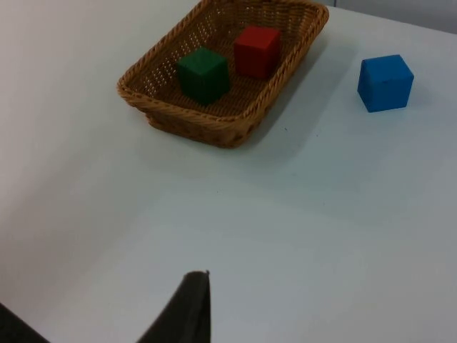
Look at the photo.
Where would you grab the blue cube seen at (386, 78), its left or right side, to pull it out toward the nearest side edge of the image? Return JSON.
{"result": "right"}

If a text caption were centered exactly between the red cube seen at (258, 46) and the blue cube seen at (386, 78), on which side of the caption would the red cube seen at (258, 46) be: left or right? Return JSON.
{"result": "left"}

